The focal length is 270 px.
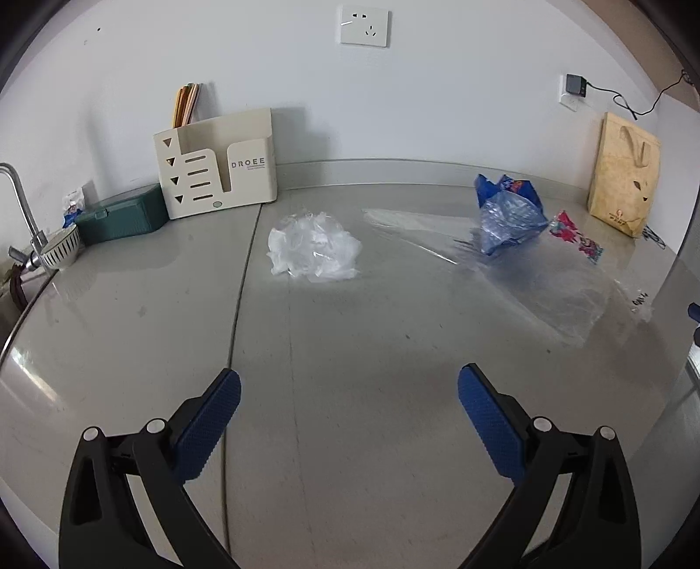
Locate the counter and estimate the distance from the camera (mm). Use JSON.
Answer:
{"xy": [350, 350], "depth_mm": 206}

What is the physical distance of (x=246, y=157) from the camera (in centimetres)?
37.3

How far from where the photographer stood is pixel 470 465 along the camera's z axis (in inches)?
5.17

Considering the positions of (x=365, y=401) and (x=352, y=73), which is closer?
(x=365, y=401)

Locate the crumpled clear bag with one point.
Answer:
(313,247)

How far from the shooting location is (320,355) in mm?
202

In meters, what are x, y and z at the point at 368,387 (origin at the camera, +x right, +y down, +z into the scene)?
(0.014, 0.067, 0.181)

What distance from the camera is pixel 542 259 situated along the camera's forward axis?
30.8 cm

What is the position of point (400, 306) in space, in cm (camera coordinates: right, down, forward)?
(4.6, 1.4, 24.4)

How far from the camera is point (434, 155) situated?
51.1 cm

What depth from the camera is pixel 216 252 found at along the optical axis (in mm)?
320

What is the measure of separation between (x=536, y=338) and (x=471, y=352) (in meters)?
0.078

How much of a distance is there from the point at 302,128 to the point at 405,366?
0.454 metres

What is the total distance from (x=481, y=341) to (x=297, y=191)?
0.423 meters

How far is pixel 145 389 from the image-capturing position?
0.165 m

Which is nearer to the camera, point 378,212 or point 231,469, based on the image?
point 231,469

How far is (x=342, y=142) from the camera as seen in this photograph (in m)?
0.467

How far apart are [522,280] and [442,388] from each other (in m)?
0.186

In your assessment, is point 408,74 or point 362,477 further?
point 408,74
